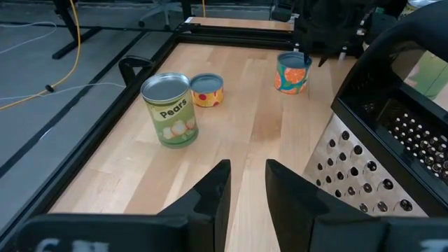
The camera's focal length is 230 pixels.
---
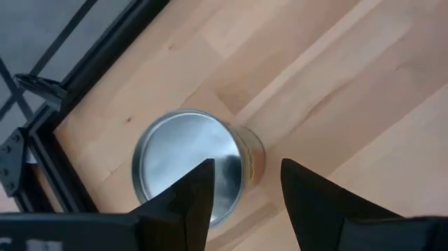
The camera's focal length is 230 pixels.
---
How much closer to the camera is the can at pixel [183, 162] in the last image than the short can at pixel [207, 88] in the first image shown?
27.8 centimeters
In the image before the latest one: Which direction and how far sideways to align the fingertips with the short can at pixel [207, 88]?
4.5 centimeters left
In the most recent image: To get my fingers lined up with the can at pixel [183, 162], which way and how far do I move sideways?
3.5 centimeters left
